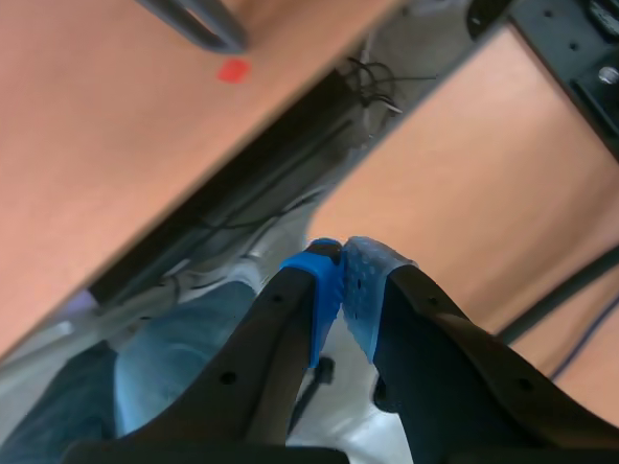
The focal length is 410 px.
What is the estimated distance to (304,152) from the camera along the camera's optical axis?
1.802ft

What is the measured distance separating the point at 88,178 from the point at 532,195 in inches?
15.34

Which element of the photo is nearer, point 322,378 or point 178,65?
point 178,65

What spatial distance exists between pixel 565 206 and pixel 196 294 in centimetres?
97.9

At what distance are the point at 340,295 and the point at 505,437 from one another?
0.217 ft

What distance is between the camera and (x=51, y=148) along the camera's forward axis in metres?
0.385

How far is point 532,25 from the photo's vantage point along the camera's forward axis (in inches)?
11.61

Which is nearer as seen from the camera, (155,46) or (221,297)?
(155,46)

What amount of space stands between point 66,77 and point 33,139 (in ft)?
0.219

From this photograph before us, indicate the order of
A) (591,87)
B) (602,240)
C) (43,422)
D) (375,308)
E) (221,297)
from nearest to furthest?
1. (375,308)
2. (591,87)
3. (602,240)
4. (43,422)
5. (221,297)

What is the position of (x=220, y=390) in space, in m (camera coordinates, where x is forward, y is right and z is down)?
(0.065, -0.014, 0.025)

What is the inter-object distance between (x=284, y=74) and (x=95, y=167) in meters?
0.198

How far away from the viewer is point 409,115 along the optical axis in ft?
1.068

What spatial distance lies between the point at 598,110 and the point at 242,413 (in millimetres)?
335

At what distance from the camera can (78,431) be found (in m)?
0.749

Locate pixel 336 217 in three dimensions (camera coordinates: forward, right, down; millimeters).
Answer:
(345, 22, -12)

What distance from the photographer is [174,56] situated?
14.24 inches

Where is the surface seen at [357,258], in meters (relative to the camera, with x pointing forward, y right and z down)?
(0.116, 0.013, 0.008)

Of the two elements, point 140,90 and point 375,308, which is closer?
point 375,308

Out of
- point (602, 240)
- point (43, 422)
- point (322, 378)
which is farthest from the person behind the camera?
point (322, 378)

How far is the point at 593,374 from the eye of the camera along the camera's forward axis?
0.328 metres

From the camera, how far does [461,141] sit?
322 millimetres

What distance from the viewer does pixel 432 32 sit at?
960 millimetres
